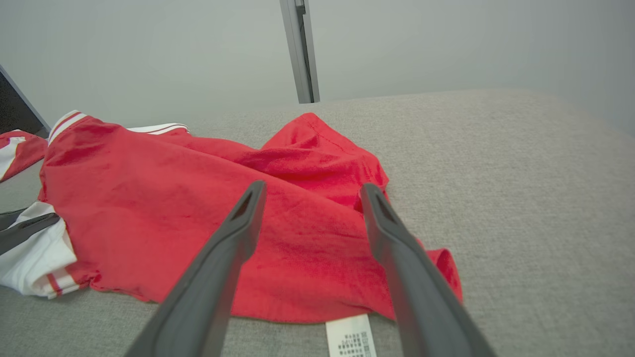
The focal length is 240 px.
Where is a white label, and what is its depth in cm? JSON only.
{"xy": [351, 336], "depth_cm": 13.3}
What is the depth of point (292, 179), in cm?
21.8
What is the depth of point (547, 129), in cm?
26.2
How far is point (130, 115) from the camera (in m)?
0.793
